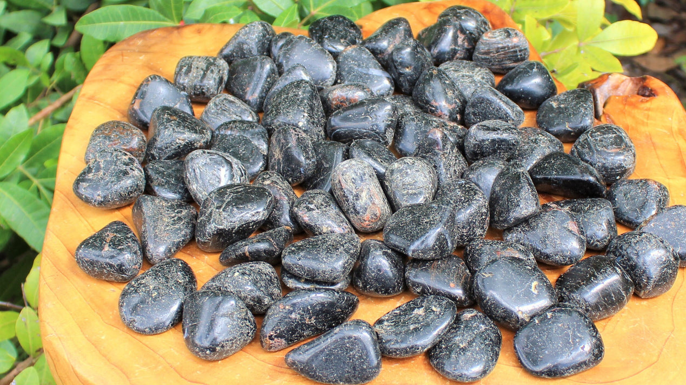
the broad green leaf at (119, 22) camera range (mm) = 498
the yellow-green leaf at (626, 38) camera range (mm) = 499
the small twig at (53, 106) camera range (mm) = 526
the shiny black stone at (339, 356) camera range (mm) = 359
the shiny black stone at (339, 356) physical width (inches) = 0.9
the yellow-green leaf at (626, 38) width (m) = 0.018
